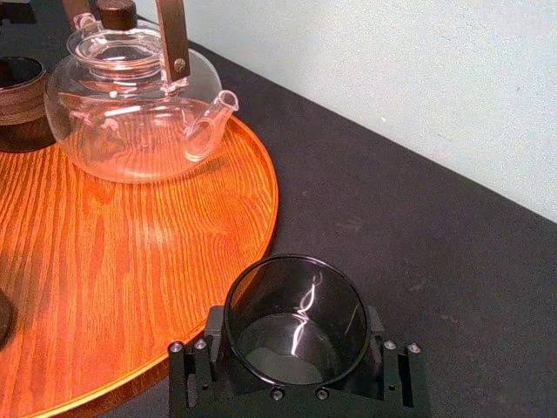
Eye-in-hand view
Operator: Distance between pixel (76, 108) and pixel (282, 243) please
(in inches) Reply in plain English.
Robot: ~7.2 in
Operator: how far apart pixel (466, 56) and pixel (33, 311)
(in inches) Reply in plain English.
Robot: Best guess: 14.5 in.
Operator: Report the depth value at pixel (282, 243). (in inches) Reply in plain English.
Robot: Roughly 10.2 in from the viewpoint.
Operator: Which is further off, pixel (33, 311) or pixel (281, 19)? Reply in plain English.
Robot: The farther one is pixel (281, 19).
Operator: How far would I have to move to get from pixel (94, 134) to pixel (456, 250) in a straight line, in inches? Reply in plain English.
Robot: They're about 11.4 in apart.
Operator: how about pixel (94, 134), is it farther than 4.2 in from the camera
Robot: Yep
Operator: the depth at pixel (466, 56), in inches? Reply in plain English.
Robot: Looks like 11.3 in.
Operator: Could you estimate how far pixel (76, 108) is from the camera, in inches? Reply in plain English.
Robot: Estimated at 9.9 in.
